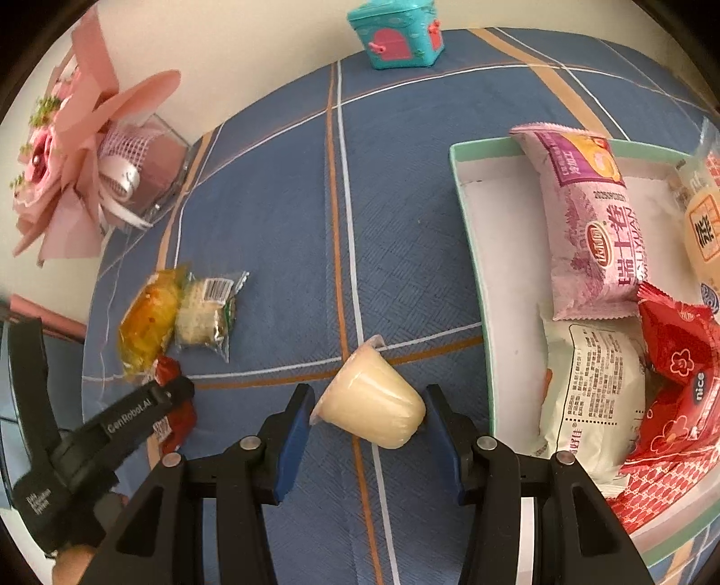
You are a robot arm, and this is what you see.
farther target (the purple packet, the point at (x=247, y=402)) = point at (x=247, y=402)
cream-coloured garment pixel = Not in view
pixel of the pale yellow jelly cup = (x=373, y=405)
white packet position in the image = (x=590, y=382)
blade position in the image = Can't see any blade
range to the point at (x=276, y=207) (m) = 0.194
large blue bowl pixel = Not in the image
the point at (x=385, y=519) distance to camera (m) = 0.114
